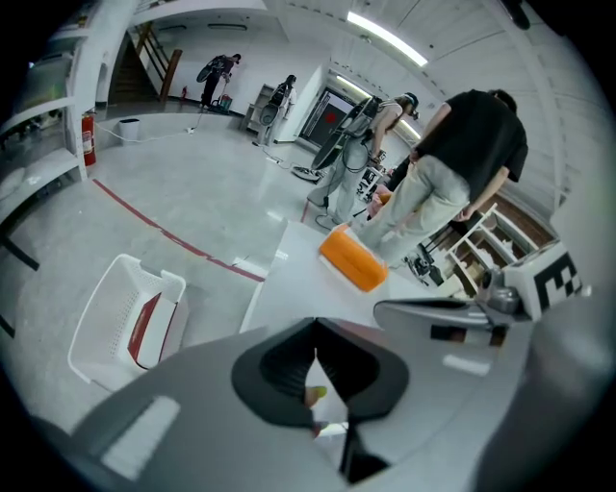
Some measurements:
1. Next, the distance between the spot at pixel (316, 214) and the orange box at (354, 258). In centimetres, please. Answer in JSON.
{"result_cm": 122.2}
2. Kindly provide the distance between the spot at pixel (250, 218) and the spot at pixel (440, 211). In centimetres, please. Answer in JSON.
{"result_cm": 115.1}
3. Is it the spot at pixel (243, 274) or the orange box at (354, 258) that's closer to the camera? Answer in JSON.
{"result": "orange box at (354, 258)"}
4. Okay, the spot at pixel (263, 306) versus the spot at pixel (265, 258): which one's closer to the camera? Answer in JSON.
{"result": "spot at pixel (263, 306)"}
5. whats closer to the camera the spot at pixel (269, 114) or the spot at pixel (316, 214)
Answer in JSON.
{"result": "spot at pixel (316, 214)"}
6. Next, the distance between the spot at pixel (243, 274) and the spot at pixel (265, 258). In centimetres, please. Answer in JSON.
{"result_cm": 16.4}
